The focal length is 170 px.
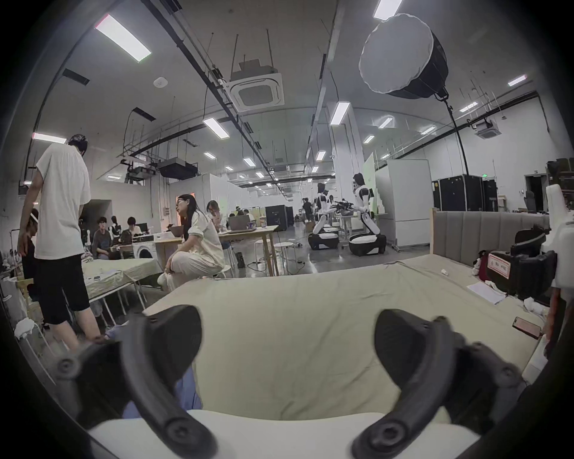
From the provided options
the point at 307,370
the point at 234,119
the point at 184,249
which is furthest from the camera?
the point at 234,119

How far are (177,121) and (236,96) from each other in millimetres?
3564

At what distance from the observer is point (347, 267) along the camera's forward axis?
2455mm

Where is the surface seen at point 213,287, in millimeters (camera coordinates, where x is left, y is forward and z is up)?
(482, 1005, -379)

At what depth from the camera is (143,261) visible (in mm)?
1472

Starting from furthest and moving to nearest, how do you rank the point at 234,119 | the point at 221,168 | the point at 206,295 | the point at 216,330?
the point at 221,168
the point at 234,119
the point at 206,295
the point at 216,330

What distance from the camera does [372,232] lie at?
3.041 m

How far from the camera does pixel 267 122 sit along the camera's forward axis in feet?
19.812

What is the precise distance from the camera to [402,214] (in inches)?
109.79

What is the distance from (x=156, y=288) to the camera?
1.695 meters

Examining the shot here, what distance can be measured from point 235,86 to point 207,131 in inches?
173.12

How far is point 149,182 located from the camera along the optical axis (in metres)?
5.643

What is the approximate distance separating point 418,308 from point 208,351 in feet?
2.646

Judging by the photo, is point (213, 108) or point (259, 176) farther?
point (259, 176)

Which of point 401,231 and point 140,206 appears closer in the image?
point 401,231

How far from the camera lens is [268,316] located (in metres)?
0.659

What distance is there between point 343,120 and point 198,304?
22.609 feet

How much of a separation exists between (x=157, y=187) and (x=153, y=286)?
20.062 feet

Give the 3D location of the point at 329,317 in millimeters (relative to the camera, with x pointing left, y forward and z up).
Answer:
(-166, 609, -349)

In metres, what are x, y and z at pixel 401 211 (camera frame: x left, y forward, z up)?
(-2.184, 2.791, 0.351)

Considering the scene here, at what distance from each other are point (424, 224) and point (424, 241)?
34.9 cm

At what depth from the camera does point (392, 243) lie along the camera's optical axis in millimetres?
3065

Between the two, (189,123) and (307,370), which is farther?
(189,123)
